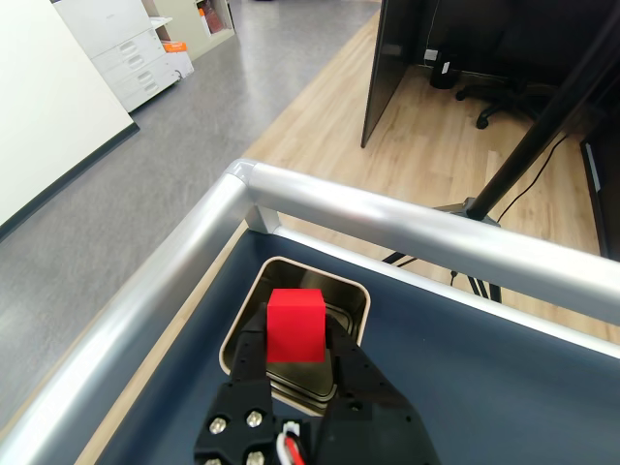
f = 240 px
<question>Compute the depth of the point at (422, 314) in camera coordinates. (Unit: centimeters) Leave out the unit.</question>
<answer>21.6</answer>
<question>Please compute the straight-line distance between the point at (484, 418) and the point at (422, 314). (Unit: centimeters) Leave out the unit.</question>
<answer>8.4</answer>
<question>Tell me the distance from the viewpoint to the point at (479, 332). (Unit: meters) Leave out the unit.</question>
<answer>0.207</answer>
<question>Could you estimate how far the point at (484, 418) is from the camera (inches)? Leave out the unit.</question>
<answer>7.1</answer>
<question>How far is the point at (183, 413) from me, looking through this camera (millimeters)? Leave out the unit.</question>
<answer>197</answer>
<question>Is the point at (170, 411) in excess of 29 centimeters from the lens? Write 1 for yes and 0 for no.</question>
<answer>0</answer>
